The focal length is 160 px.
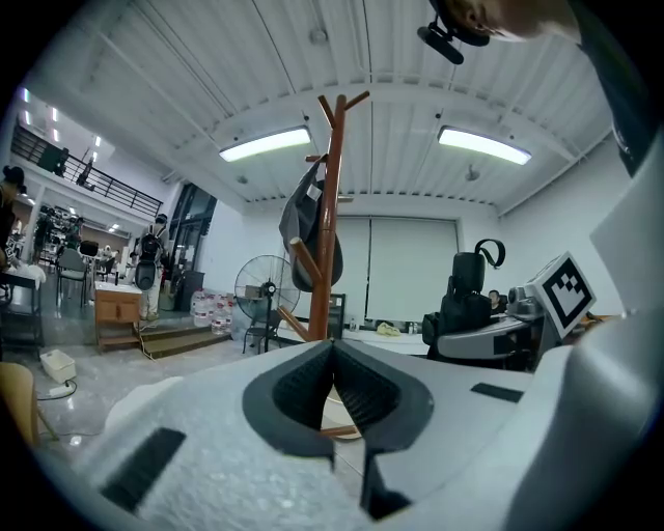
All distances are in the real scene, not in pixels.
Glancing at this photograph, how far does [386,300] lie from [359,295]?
19.49 inches

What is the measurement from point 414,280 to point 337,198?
276.7 centimetres

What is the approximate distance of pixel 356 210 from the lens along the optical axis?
9.398ft

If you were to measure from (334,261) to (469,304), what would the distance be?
0.728 feet

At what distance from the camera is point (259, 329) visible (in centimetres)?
218.1

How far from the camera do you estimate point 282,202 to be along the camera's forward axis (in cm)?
317.9

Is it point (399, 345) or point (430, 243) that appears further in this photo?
point (430, 243)

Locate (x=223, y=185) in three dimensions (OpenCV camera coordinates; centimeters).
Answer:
(-220.6, -161.7, 260.4)

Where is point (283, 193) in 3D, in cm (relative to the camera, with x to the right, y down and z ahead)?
(-99.3, -146.8, 298.8)

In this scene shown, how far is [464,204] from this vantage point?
2.397 m

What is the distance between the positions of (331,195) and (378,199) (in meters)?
2.861

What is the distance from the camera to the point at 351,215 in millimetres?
3066

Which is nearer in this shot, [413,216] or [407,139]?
[407,139]

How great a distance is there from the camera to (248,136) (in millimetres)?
1541

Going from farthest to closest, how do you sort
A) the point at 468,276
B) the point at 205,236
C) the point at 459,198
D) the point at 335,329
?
1. the point at 205,236
2. the point at 459,198
3. the point at 335,329
4. the point at 468,276

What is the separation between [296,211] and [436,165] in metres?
2.535

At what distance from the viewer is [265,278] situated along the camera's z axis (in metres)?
1.771

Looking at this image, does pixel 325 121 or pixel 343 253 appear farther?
pixel 343 253

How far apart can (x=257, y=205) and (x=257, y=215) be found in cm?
22.7

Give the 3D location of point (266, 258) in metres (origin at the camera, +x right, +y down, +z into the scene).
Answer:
(-0.773, -0.064, 1.753)

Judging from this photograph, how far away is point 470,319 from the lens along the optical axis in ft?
0.404

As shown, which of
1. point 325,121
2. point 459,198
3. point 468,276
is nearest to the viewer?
point 468,276

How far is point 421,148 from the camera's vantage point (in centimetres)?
156.1
